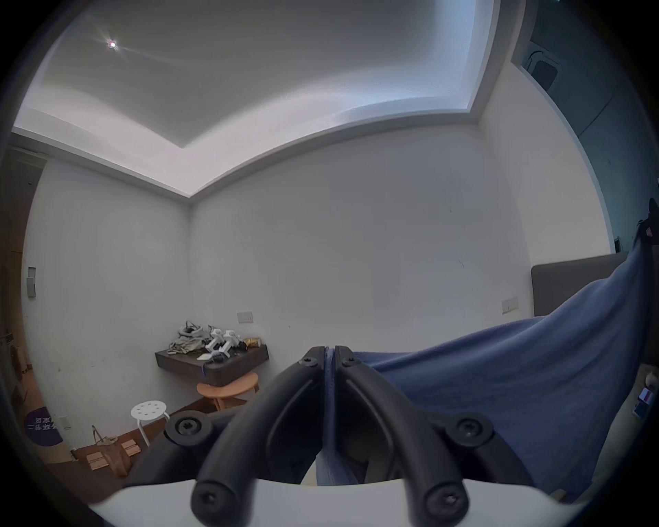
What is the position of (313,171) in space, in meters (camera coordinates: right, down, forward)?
(-0.141, -0.790, 1.537)

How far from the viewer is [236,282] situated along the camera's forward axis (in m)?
1.661

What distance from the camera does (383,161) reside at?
4.554 ft

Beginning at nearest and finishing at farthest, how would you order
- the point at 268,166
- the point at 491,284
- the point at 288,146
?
1. the point at 491,284
2. the point at 288,146
3. the point at 268,166

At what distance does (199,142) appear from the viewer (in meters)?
1.373

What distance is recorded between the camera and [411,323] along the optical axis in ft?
4.120

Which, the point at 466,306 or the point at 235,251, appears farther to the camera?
the point at 235,251

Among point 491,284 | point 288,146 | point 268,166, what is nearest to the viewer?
point 491,284

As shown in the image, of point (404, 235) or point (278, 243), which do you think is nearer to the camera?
point (404, 235)

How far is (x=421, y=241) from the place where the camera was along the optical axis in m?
1.282

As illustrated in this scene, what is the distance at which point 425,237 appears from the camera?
1276 mm

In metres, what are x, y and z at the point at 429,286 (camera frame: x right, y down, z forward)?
(0.698, 0.154, 1.245)

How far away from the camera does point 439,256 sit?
1240mm

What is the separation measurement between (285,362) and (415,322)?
3.580 ft

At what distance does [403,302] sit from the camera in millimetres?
1284

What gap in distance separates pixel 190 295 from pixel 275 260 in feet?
3.844

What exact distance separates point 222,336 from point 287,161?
1620mm

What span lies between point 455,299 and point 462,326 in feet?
0.704

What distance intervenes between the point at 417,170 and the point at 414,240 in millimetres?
576

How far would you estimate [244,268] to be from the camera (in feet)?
5.394

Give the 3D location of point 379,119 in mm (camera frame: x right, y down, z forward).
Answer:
(408, -1185, 1270)

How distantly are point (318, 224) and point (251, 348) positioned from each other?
1138mm
